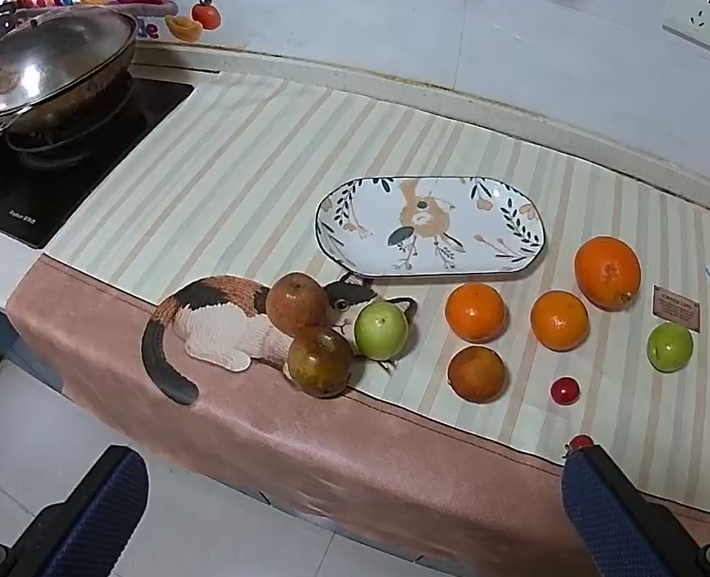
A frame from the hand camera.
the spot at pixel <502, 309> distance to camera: 51.6 cm
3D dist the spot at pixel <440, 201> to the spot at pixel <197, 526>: 98.6 cm
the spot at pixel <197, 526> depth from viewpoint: 111.8 cm
